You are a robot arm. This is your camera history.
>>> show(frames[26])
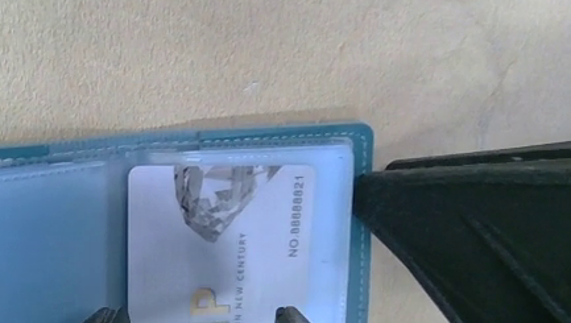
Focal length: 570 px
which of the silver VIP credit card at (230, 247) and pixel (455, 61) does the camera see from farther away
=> pixel (455, 61)
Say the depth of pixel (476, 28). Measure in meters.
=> ~0.215 metres
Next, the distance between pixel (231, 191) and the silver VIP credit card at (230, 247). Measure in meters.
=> ~0.016 metres
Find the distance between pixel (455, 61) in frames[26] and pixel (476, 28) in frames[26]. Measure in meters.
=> ~0.014 metres
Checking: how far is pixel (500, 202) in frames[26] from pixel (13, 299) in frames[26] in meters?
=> ~0.125 metres
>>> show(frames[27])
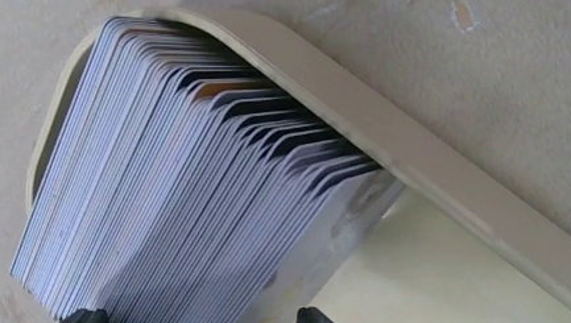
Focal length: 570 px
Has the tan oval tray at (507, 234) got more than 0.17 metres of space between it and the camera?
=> no
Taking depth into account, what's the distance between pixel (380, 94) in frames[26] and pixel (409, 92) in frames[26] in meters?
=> ~0.013 metres
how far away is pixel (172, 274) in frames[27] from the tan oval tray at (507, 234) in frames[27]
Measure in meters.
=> ~0.073 metres
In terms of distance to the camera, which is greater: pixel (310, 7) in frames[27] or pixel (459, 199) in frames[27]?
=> pixel (310, 7) in frames[27]
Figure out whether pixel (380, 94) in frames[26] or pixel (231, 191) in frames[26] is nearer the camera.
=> pixel (231, 191) in frames[26]
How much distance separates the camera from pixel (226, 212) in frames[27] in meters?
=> ~0.119 metres
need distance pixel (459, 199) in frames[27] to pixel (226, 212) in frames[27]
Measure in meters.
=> ~0.048 metres
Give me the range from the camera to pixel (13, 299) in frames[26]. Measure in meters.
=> ~0.133 metres
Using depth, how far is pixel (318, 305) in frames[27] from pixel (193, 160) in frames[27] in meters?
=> ~0.085 metres
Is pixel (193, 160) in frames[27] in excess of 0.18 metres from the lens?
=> no
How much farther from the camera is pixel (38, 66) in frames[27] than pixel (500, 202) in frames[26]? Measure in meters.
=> 0.059 metres
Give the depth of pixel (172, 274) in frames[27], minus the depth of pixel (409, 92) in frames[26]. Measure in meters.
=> -0.074 metres
